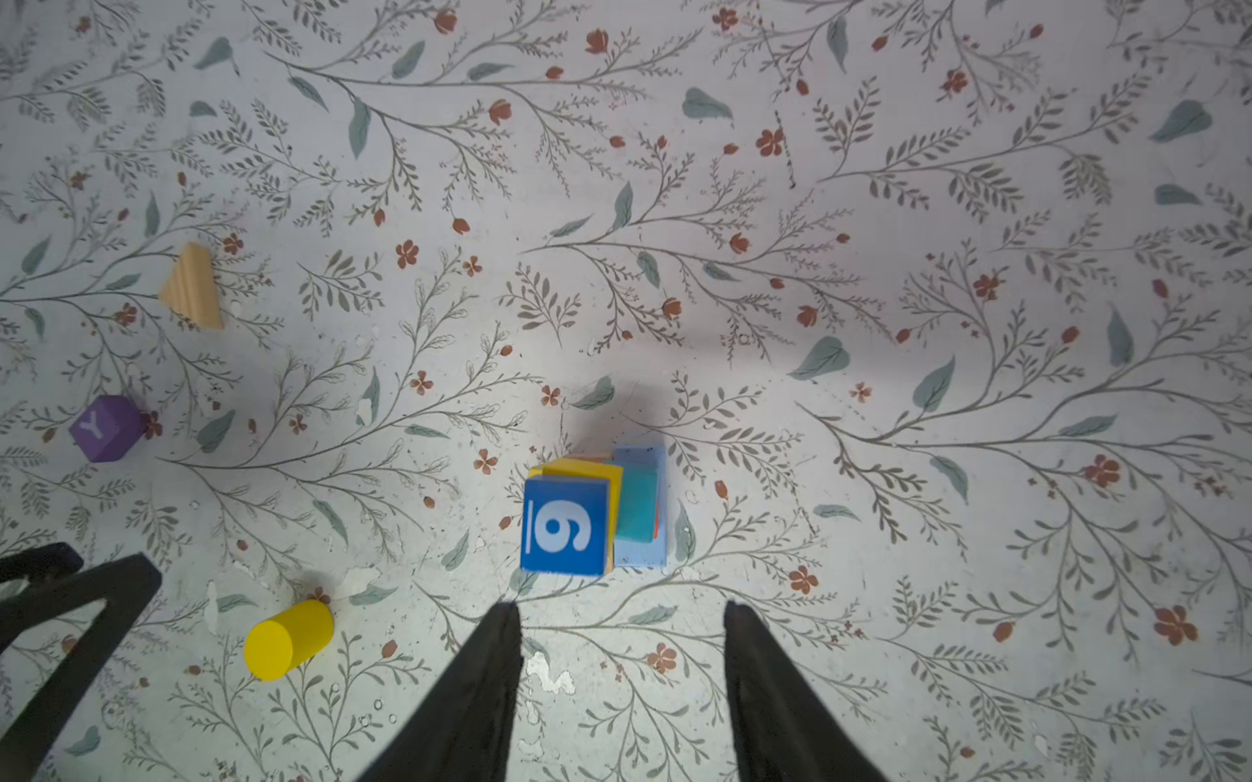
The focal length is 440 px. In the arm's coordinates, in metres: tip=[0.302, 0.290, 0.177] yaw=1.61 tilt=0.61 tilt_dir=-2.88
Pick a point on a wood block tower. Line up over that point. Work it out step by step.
Wood block tower: pixel (589, 519)
Spot straight below the gripper: (651, 531)
Error right in the picture ≈ -0.019 m
Error up in the picture ≈ 0.013 m
Picture right, in the arm's axes = (cos(yaw), sin(yaw)) = (cos(1.61), sin(1.61)) = (-0.039, 0.999)
Picture up, in the arm's axes = (-sin(yaw), cos(yaw)) = (-0.999, -0.039)
Move = error right · picture right + error up · picture up = -0.019 · (-0.039, 0.999) + 0.013 · (-0.999, -0.039) = (-0.012, -0.019) m
Goal = tip + move = (0.302, 0.290) + (-0.012, -0.019) = (0.290, 0.271) m
Length of the move = √((-0.012)² + (-0.019)²) = 0.022 m
Already lined up (within 0.02 m)? 0.022 ≥ 0.02, so no
